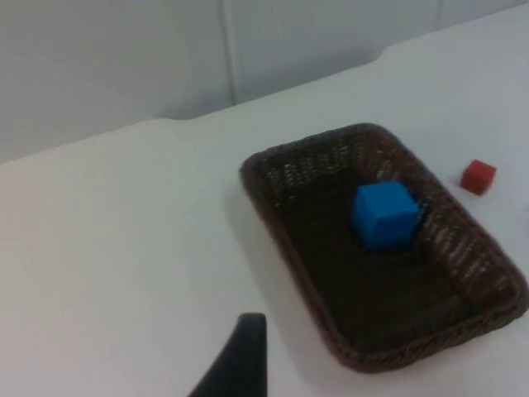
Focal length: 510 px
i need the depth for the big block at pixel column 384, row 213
51.9 cm

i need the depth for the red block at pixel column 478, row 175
60.9 cm

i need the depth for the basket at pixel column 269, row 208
53.0 cm

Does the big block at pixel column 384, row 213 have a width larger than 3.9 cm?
yep

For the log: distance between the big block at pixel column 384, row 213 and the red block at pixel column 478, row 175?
16.6 cm

